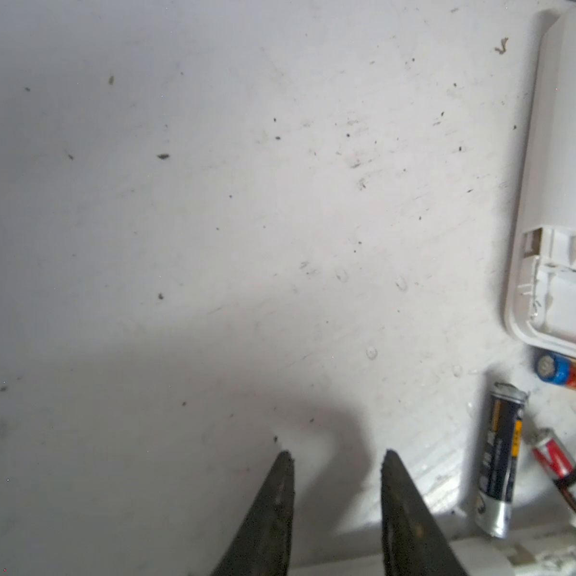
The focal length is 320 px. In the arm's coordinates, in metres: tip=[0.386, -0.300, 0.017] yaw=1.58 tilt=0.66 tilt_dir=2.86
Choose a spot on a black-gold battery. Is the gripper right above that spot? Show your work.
Black-gold battery: pixel (503, 435)
Spot straight below the gripper: (330, 462)
Error right in the image: about 0.055 m
Error up in the image: about 0.006 m
Image right, in the arm's axes = (cos(yaw), sin(yaw)) = (cos(1.58), sin(1.58)) = (-0.009, 1.000)
Image up, in the arm's axes = (-sin(yaw), cos(yaw)) = (-1.000, -0.009)
Move = error right * image right + error up * image up = 0.055 * (-0.009, 1.000) + 0.006 * (-1.000, -0.009) = (-0.006, 0.055) m
New position = tip + move = (0.386, -0.300) + (-0.006, 0.055) = (0.380, -0.245) m
Length of the move = sqrt((-0.006)^2 + 0.055^2) = 0.055 m
Lined up (within 0.02 m)? 0.055 >= 0.02, so no
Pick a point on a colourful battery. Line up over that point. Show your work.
Colourful battery: pixel (560, 370)
Spot straight below the gripper: (330, 462)
Error right in the image: about 0.077 m
Error up in the image: about 0.024 m
Image right, in the arm's axes = (cos(yaw), sin(yaw)) = (cos(1.58), sin(1.58)) = (-0.009, 1.000)
Image up, in the arm's axes = (-sin(yaw), cos(yaw)) = (-1.000, -0.009)
Move = error right * image right + error up * image up = 0.077 * (-0.009, 1.000) + 0.024 * (-1.000, -0.009) = (-0.025, 0.077) m
New position = tip + move = (0.386, -0.300) + (-0.025, 0.077) = (0.361, -0.223) m
Length of the move = sqrt((-0.025)^2 + 0.077^2) = 0.081 m
Already lined up (within 0.02 m)? 0.081 >= 0.02, so no
